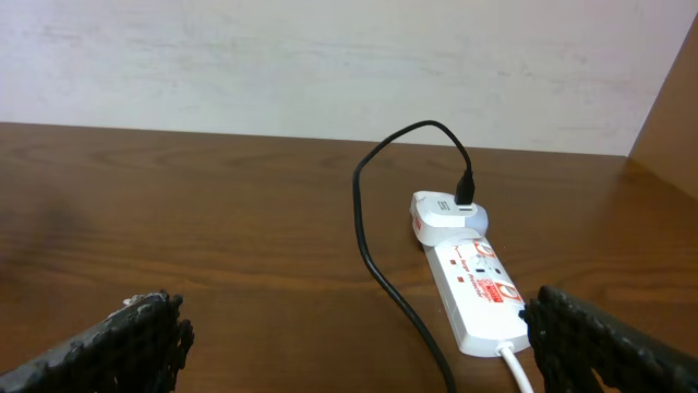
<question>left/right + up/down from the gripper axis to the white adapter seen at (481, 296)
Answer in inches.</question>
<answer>Shift 4.4 inches right and 5.1 inches down.</answer>
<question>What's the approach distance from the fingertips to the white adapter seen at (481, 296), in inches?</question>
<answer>About 6.4 inches, forward only.</answer>
